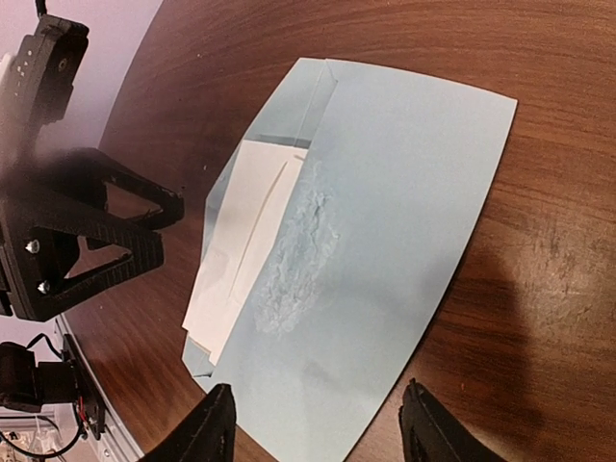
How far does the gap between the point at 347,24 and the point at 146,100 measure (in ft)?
0.97

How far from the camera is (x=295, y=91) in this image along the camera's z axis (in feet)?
0.66

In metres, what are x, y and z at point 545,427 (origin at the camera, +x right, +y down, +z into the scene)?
(0.094, 0.080, 0.091)

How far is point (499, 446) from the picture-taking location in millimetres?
100

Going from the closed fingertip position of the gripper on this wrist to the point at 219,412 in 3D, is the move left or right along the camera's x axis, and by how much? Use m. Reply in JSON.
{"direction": "left", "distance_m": 0.027}

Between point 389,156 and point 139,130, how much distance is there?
0.33 metres

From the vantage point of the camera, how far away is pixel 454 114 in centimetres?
13.8

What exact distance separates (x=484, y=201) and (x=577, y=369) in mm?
81

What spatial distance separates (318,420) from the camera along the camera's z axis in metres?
0.15

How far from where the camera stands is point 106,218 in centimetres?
12.3

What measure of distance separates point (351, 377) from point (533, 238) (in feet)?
0.34

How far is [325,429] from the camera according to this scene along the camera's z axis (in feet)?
0.48

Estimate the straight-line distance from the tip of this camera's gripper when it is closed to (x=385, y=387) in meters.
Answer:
0.06

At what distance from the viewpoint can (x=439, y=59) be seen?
147mm

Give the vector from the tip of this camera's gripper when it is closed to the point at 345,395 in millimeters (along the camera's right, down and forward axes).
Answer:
(14, 26, 52)

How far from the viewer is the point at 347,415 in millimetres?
141

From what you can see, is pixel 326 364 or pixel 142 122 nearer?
pixel 326 364

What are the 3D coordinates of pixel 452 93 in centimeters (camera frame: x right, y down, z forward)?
(6.8, -6.6, 14.0)

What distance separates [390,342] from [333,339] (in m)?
0.03

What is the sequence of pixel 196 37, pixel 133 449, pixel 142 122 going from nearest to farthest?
pixel 133 449 < pixel 196 37 < pixel 142 122

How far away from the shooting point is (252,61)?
238 mm

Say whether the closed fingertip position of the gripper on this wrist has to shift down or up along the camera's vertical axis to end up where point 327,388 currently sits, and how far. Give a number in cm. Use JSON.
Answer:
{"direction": "down", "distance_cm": 2.5}

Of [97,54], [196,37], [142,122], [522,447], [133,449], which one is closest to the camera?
[522,447]

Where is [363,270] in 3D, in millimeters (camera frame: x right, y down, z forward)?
(24, 20, 152)

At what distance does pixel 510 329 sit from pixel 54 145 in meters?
0.63

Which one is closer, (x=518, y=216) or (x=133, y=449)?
(x=518, y=216)

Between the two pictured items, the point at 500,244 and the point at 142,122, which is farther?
the point at 142,122
